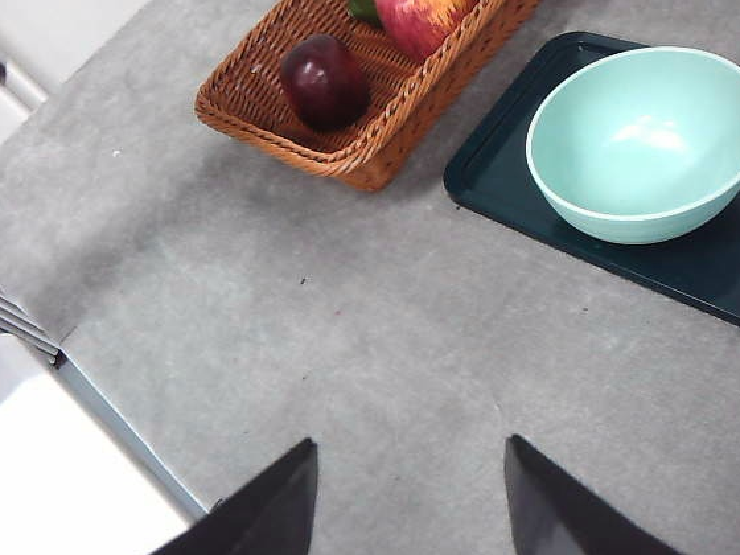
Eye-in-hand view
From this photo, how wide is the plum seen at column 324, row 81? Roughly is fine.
around 6 cm
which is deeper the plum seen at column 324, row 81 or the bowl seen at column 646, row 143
the plum
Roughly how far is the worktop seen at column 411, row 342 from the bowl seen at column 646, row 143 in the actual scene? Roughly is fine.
around 19 cm
